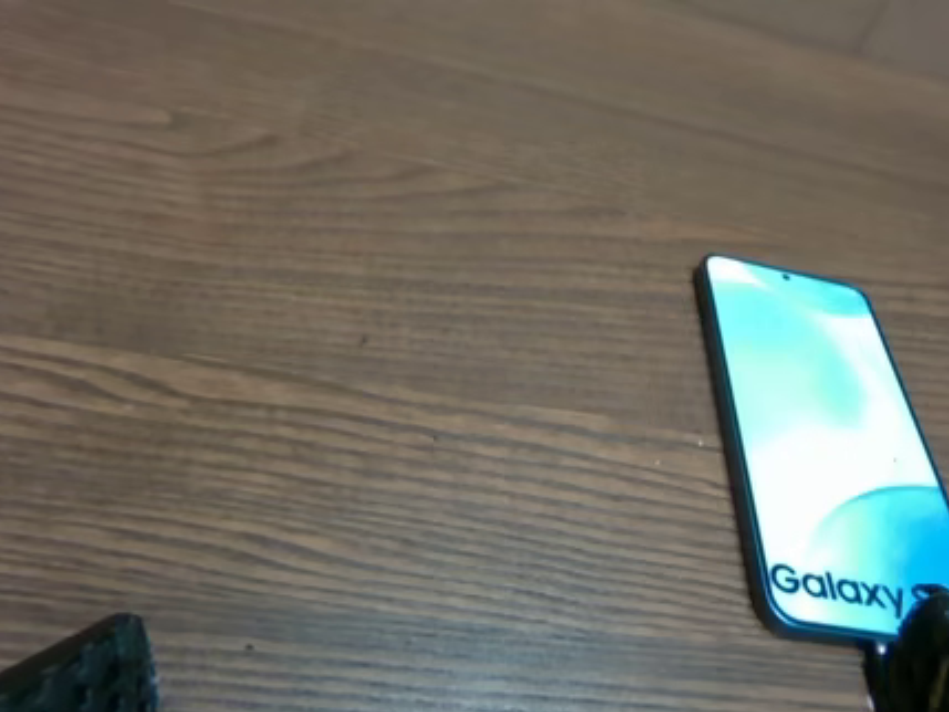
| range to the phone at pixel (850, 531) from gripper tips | 16.2 centimeters. |
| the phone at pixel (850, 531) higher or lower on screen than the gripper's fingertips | Higher. |
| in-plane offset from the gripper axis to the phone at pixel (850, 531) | 10.6 centimeters to the right, then 6.0 centimeters down. |
